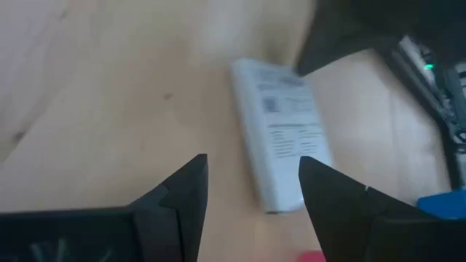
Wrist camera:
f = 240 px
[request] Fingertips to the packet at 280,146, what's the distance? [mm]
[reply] 71mm
